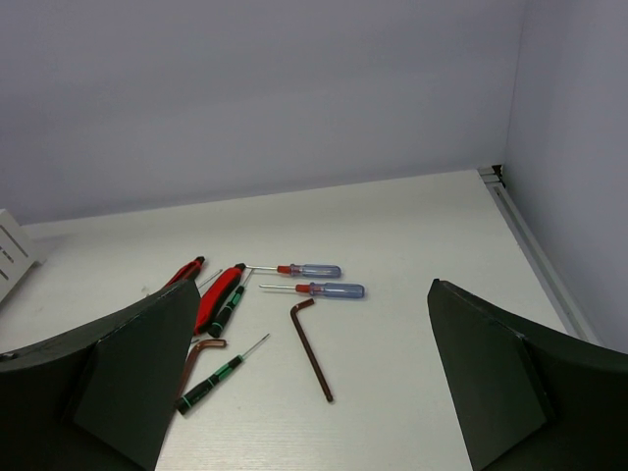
Gripper needs to line up with the brown L-shaped hex key at [214, 342]. Right or left?
A) right
B) left
-> B
Straight-line distance from the fingertips of the gripper to the long brown hex key at [306, 303]: at most 91 cm?
A) No
B) Yes
-> B
